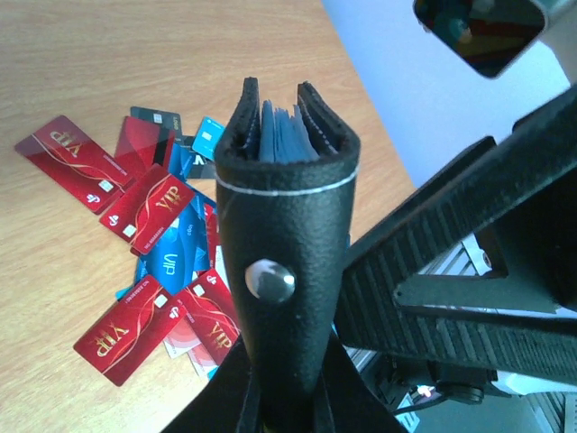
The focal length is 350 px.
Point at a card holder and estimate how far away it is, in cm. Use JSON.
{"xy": [285, 214], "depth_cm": 4.7}
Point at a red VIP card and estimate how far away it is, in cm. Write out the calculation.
Location: (59, 148)
Endpoints: (57, 182), (92, 139)
Apparent size = sqrt((92 - 57)**2 + (182 - 139)**2) = 55 px
True size ~ 5.3 cm
Distance from the camera = focal length * true size / apparent size = 350 * 5.3 / 55 = 33.7 cm
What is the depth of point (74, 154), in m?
0.33
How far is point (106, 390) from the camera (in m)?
0.29
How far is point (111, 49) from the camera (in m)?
0.38
